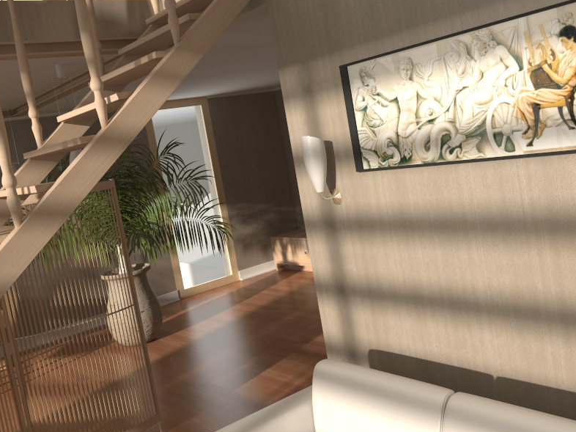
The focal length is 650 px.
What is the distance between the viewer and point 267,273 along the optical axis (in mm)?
8595

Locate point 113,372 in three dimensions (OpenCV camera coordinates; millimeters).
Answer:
(-1481, 1328, 5644)

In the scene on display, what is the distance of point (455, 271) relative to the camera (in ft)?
8.71

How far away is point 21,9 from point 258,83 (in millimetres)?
4191

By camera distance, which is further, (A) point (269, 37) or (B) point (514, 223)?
(A) point (269, 37)

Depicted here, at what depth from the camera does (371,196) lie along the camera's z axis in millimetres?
2956

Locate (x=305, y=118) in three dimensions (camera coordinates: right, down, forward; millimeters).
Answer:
(89, -484, 3209)

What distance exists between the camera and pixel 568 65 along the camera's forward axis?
2072 millimetres

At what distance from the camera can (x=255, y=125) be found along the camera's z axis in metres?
8.67

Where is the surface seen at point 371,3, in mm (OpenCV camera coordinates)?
(351, -898, 2707)

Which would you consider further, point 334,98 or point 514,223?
point 334,98

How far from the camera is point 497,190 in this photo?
7.89 feet

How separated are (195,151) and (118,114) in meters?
5.38

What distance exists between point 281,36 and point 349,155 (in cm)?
73

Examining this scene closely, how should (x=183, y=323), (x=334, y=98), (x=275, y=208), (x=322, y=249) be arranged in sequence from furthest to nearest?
(x=275, y=208) → (x=183, y=323) → (x=322, y=249) → (x=334, y=98)

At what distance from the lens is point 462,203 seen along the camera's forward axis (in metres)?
2.55

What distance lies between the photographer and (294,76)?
3213 mm

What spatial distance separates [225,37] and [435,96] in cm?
193

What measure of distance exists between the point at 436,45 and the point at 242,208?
20.4 feet

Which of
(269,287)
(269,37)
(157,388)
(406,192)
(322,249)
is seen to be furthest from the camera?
(269,287)

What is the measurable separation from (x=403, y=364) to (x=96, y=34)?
8.08 feet

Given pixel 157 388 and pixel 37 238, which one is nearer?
pixel 37 238

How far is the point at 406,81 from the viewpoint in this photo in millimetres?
2628
